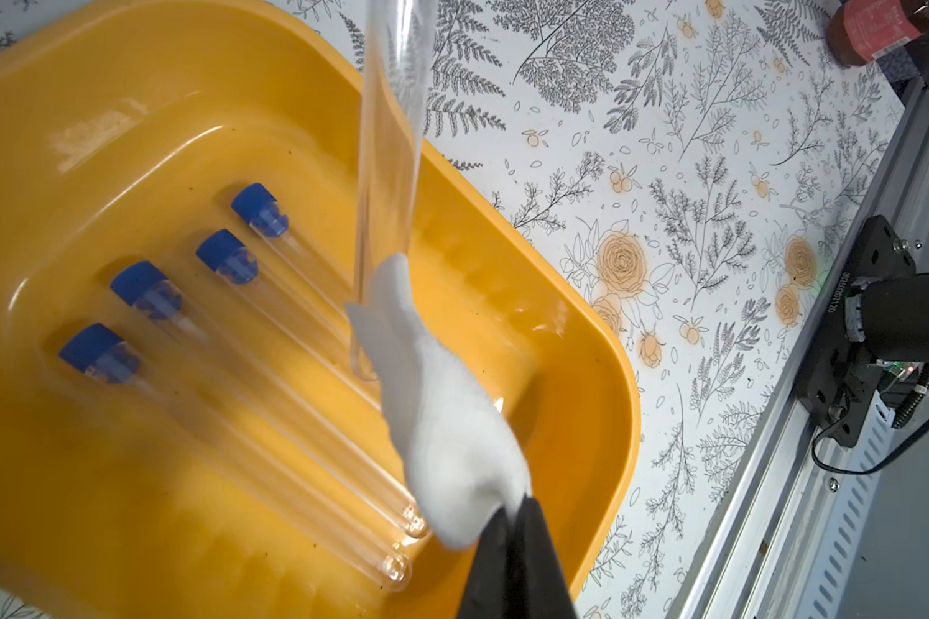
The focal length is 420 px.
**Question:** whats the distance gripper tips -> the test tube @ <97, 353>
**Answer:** 16.1 cm

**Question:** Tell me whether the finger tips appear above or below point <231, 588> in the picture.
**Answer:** above

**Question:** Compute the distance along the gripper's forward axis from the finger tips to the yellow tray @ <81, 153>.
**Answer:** 8.7 cm

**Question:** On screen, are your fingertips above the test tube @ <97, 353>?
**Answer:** no

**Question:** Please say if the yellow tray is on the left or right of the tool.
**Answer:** left

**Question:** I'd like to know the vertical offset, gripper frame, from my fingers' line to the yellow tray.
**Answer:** 5.9 cm up

